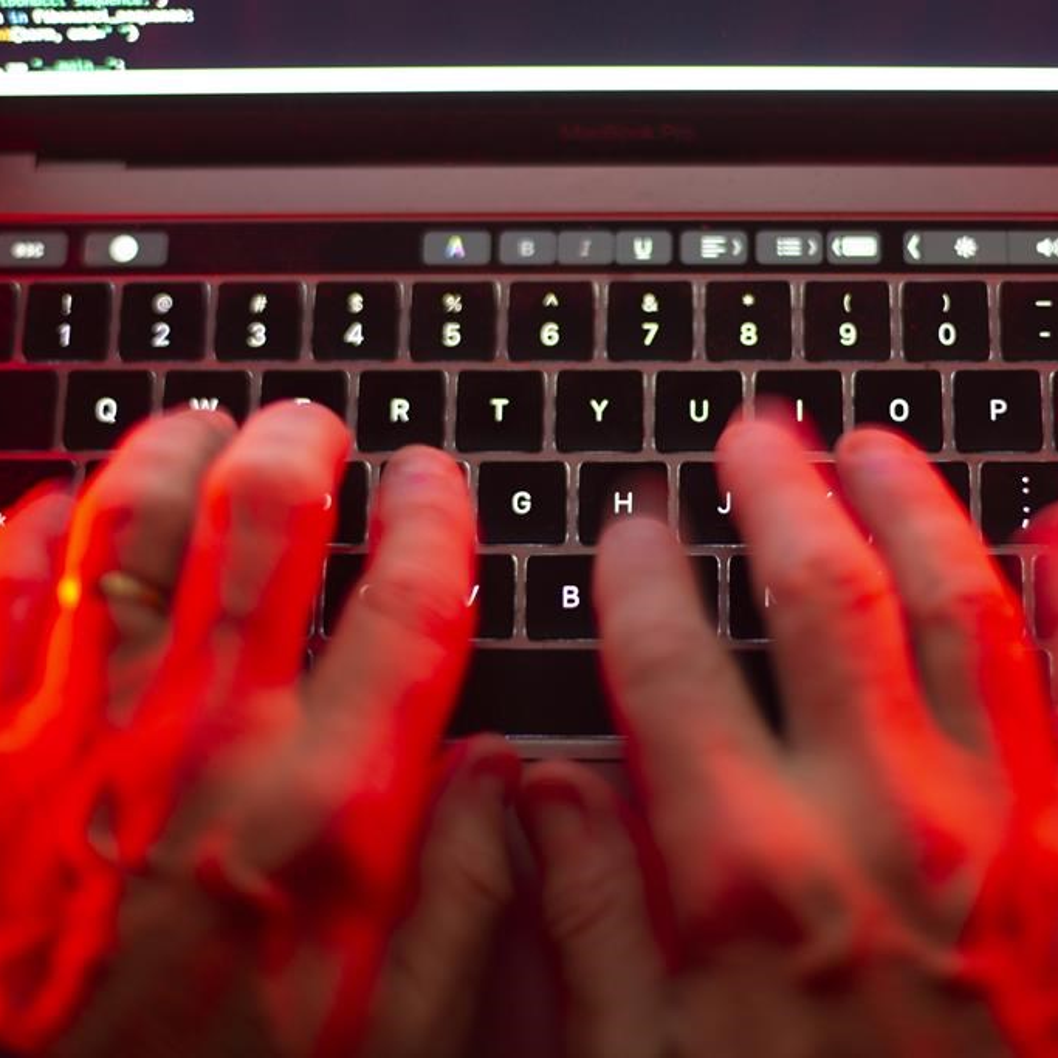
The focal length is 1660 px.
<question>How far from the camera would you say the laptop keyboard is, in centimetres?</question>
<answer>31.8 cm</answer>
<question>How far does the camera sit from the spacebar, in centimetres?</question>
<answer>30.5 cm</answer>
